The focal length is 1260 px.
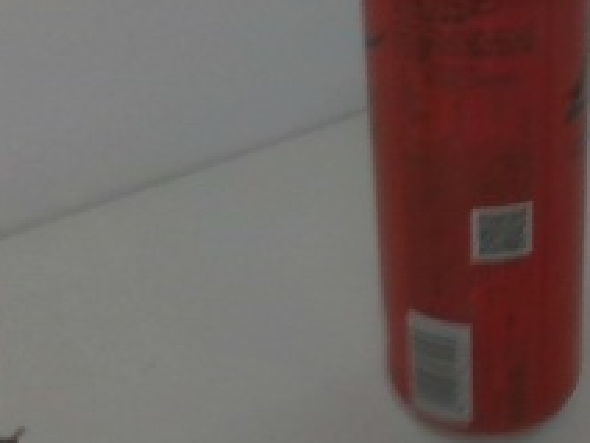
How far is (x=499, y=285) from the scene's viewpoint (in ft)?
1.06

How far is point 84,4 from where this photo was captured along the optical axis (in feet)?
1.51

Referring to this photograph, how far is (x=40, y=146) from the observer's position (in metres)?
0.48

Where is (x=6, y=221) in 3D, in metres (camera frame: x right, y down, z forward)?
(-0.109, 0.000, 0.492)

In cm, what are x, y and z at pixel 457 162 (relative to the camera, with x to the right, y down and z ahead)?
(3.9, -1.4, 30.2)

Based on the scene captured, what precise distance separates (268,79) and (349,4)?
4.5cm

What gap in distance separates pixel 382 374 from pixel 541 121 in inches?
4.61

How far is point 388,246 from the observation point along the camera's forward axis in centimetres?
33.7

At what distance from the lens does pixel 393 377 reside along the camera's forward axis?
1.197 ft

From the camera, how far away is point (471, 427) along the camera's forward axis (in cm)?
35.0

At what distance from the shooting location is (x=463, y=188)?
30.6 cm

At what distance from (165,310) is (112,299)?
0.83 inches

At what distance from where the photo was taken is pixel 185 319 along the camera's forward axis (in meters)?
0.42

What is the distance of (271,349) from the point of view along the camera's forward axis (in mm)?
402

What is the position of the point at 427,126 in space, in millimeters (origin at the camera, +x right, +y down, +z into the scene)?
(31, -23, 298)
